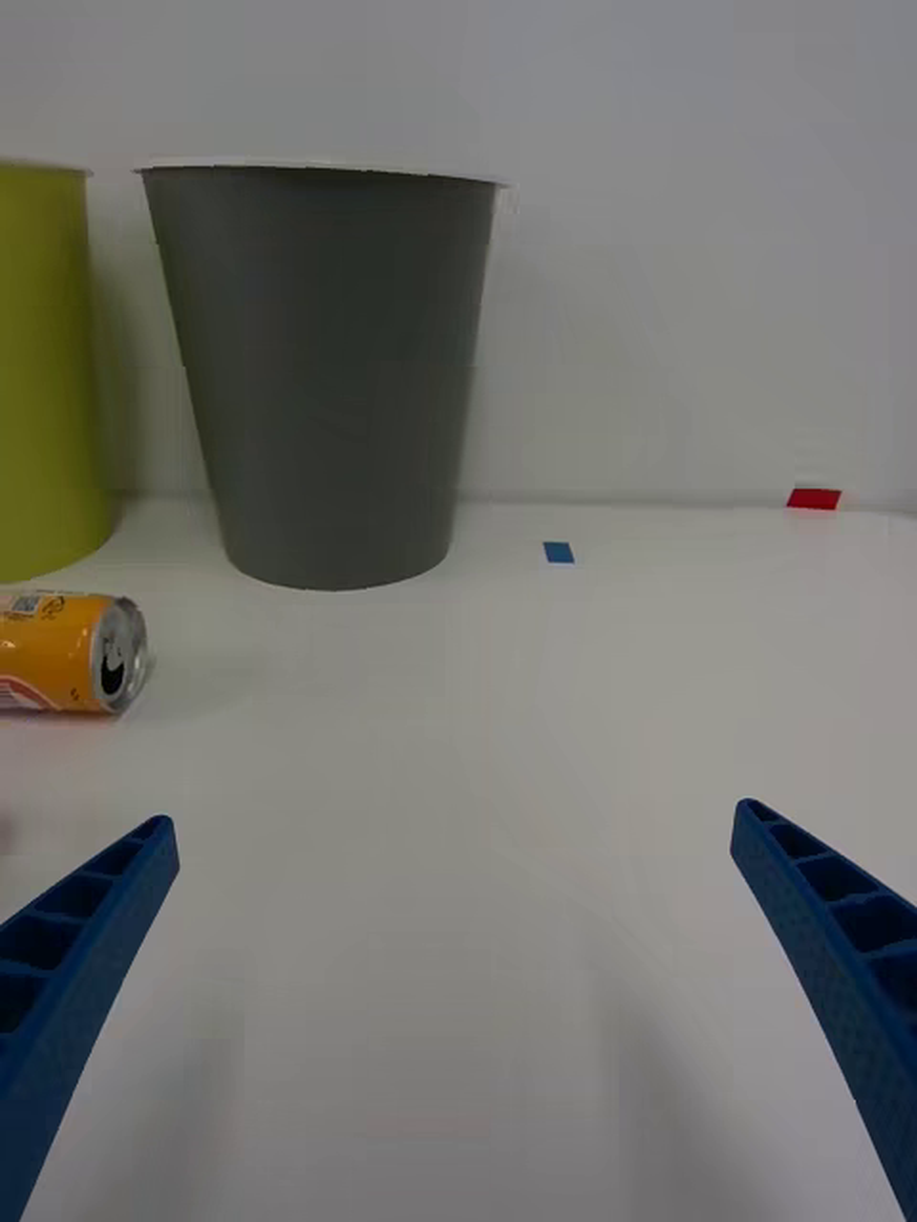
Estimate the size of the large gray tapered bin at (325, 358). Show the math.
True size ≈ 22.7 cm
Edge pixels: (291, 584), (319, 169)
Size in pixels = sqrt((319 - 291)^2 + (584 - 169)^2) = 416 px
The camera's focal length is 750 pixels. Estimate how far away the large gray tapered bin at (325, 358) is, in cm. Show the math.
Distance = focal length * true size / size in pixels = 750 * 22.7 / 416 = 40.9 cm
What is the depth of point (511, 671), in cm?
39.0
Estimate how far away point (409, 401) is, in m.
0.421
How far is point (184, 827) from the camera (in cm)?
28.1
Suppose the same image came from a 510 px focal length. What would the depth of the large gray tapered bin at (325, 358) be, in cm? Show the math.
Distance = focal length * true size / size in pixels = 510 * 22.7 / 416 = 27.8 cm
